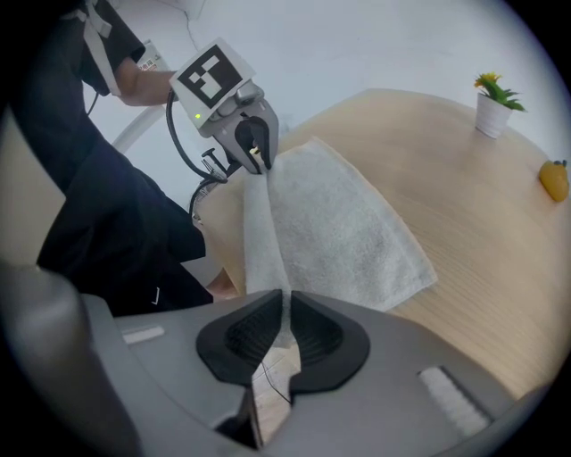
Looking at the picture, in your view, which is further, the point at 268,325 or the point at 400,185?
the point at 400,185

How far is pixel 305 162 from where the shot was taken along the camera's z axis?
0.744 ft

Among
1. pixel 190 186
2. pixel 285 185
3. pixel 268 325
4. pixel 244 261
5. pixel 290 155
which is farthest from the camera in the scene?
pixel 190 186

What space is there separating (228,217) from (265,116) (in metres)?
0.175

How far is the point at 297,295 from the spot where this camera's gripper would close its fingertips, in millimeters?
19

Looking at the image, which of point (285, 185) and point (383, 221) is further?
point (285, 185)

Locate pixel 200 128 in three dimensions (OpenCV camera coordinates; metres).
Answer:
(-0.121, -0.136, 0.144)

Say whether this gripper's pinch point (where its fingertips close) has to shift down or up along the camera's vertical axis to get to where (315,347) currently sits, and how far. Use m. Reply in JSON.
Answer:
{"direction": "down", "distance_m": 0.025}

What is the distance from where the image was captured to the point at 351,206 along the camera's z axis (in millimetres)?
148

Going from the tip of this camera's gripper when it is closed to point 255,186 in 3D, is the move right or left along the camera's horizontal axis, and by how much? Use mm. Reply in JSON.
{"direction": "left", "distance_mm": 44}

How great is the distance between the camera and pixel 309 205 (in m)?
0.170

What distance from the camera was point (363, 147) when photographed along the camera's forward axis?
0.653 ft

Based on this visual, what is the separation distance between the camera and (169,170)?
135.0 cm

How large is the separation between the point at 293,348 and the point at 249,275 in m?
0.087

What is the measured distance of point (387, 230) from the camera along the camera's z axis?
118 mm

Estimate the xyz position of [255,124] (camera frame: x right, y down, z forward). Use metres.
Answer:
(-0.051, -0.164, 0.184)

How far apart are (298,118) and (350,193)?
129.9cm

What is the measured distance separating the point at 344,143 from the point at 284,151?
0.135 metres

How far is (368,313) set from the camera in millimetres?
62

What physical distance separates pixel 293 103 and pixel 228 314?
142.6 centimetres

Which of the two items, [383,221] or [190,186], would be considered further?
[190,186]

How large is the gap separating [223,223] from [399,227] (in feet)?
0.817

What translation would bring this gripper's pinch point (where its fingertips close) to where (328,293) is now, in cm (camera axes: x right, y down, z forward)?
(4.7, 1.1, 1.1)

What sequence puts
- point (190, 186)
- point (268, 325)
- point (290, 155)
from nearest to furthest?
point (268, 325) → point (290, 155) → point (190, 186)

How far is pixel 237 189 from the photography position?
0.873ft

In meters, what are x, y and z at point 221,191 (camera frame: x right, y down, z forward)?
(-0.153, -0.081, 0.292)

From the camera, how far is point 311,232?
5.84 inches
